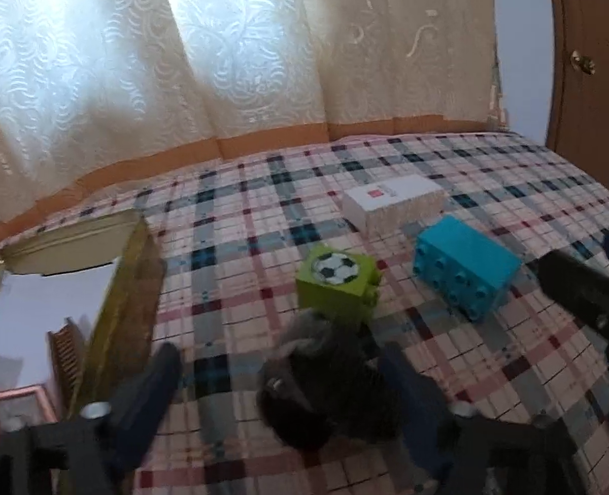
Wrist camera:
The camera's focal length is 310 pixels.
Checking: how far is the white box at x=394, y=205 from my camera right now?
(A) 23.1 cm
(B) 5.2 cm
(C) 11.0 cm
A
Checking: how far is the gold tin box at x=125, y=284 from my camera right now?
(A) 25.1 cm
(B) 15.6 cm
B
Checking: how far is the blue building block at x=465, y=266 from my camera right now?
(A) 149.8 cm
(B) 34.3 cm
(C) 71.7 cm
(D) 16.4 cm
D
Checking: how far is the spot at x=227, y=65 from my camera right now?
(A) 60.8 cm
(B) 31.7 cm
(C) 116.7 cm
B
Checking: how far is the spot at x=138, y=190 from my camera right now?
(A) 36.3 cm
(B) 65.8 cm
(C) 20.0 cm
A
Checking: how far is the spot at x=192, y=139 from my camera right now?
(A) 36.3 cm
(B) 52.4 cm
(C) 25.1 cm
A
